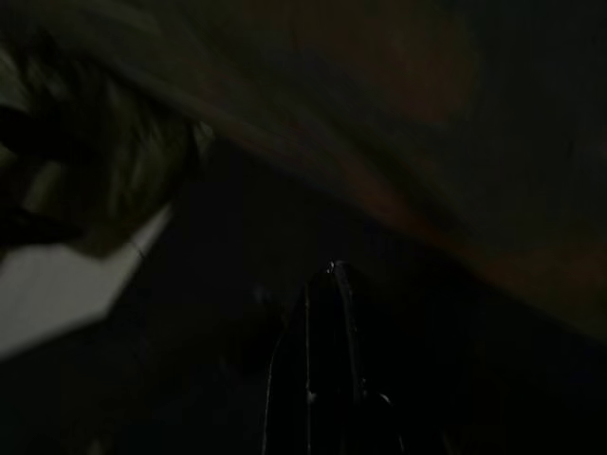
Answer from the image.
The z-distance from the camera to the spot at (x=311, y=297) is 92 millimeters.
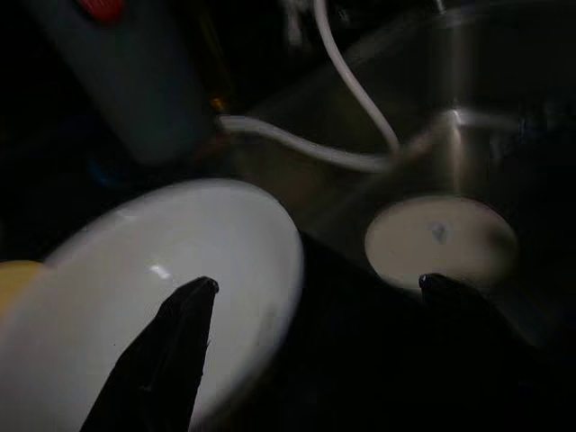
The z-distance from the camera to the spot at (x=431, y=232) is 474 millimeters.
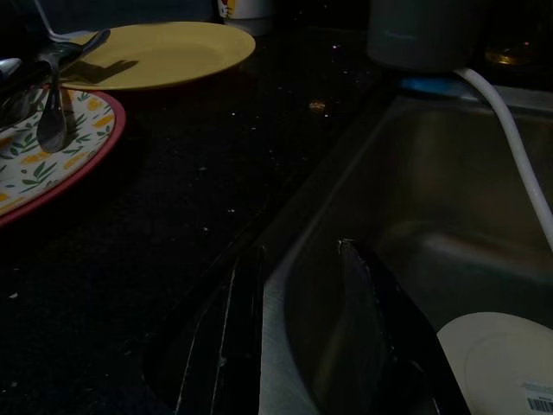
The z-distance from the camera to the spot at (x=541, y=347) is 315 millimeters.
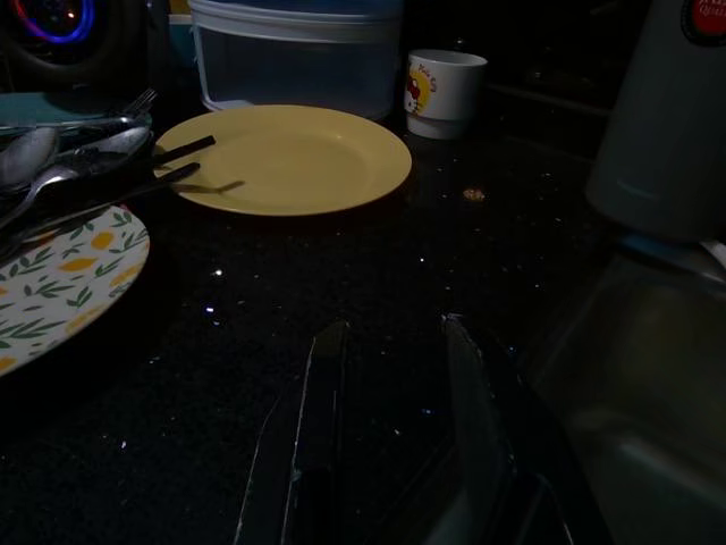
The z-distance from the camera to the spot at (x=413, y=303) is 264 millimeters.
